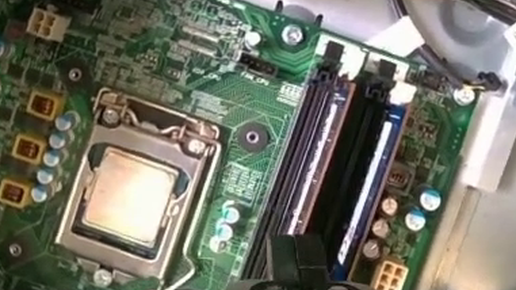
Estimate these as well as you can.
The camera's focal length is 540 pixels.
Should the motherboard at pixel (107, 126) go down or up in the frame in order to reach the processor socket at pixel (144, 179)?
down
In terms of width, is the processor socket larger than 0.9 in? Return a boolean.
true
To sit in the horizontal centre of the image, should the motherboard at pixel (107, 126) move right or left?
right
